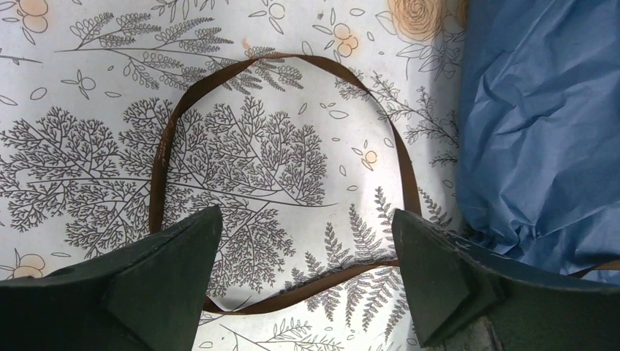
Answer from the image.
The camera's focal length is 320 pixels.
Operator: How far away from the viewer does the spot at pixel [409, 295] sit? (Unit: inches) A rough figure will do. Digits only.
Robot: 5
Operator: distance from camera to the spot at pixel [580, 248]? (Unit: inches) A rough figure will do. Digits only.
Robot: 7
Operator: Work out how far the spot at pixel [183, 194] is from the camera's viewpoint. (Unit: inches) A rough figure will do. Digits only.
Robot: 6
